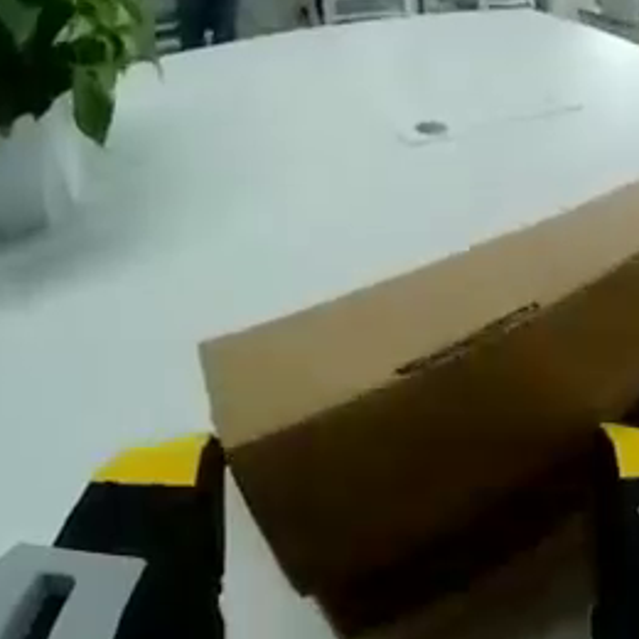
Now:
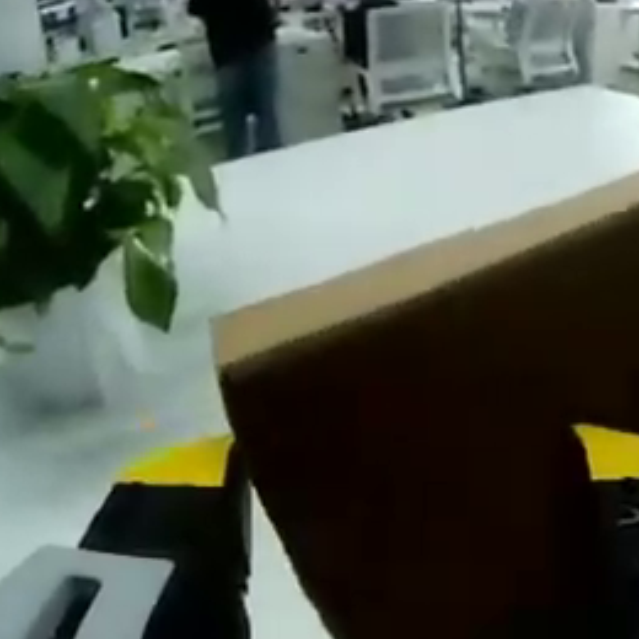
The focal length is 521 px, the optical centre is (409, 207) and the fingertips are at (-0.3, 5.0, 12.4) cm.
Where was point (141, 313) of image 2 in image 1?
[84, 128]
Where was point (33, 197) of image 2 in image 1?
[11, 22]
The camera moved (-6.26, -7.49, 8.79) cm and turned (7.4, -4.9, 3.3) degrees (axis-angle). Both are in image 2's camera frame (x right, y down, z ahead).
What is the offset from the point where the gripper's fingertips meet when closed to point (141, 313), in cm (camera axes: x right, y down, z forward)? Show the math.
In image 1: (84, 128)
Lens distortion: too large to triangulate
Estimated depth ≈ 31.6 cm
Right of the camera ≈ -18.3 cm
Down from the camera ≈ 7.2 cm
From the fingertips = (right, down, depth) - fingertips = (-18.3, 7.2, 31.6) - (-0.3, 5.0, 12.4) = (-18.0, 2.2, 19.2) cm
Between the fingers? no
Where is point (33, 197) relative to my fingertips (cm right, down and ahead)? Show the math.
In image 1: (11, 22)
Lens distortion: too large to triangulate
Estimated depth ≈ 24.5 cm
Right of the camera ≈ -21.9 cm
Down from the camera ≈ -0.6 cm
From the fingertips = (right, down, depth) - fingertips = (-21.9, -0.6, 24.5) - (-0.3, 5.0, 12.4) = (-21.6, -5.6, 12.1) cm
Between the fingers? no
